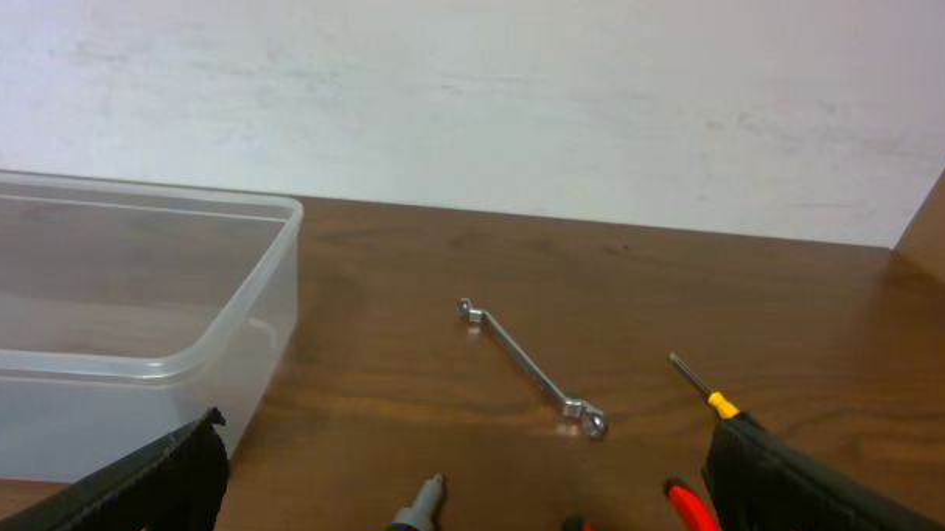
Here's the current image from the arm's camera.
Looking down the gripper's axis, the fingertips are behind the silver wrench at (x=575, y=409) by 20.0 cm.
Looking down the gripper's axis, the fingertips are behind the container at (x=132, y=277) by 26.8 cm.
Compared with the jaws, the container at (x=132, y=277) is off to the left.
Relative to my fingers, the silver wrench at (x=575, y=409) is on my right.
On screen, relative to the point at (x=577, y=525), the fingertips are higher.
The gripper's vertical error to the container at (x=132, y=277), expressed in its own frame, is 8.5 cm down.
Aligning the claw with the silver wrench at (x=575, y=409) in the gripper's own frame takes 7.5 cm to the right and 15.0 cm down.
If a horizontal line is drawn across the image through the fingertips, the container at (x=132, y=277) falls above it.
